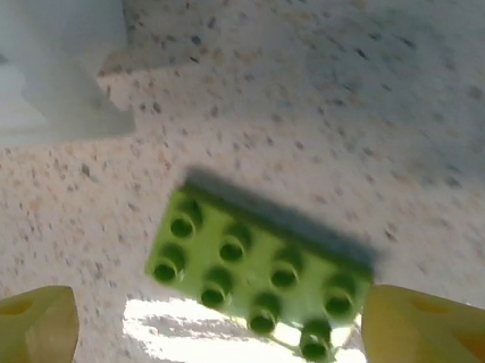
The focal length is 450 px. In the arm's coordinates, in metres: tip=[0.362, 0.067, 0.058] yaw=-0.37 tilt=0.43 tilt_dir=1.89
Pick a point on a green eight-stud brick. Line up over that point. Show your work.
Green eight-stud brick: at (261, 279)
Where the gripper would land: (254, 244)
Gap right in the image ≈ 0.002 m
Gap up in the image ≈ -0.011 m
Image right, in the arm's axes = (cos(yaw), sin(yaw)) = (cos(-0.37), sin(-0.37)) = (0.932, -0.362)
Image up, in the arm's axes = (-sin(yaw), cos(yaw)) = (0.362, 0.932)
Move = gap right · image right + gap up · image up = 0.002 · (0.932, -0.362) + (-0.011) · (0.362, 0.932) = (-0.002, -0.011) m
New position = tip + move = (0.362, 0.067) + (-0.002, -0.011) = (0.360, 0.056) m
Distance to move = √((-0.002)² + (-0.011)²) = 0.011 m
Lined up to begin with (within 0.02 m)? 0.011 < 0.02, so yes
